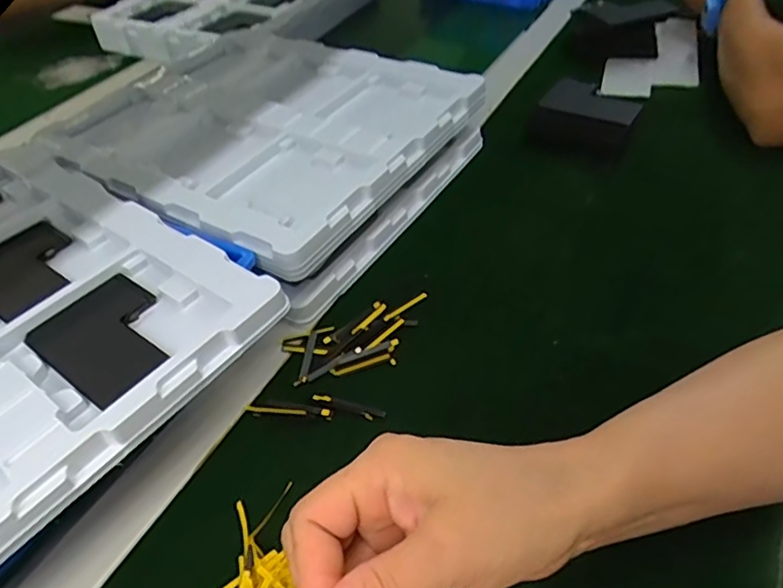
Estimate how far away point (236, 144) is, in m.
0.529
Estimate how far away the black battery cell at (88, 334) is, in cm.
32.6
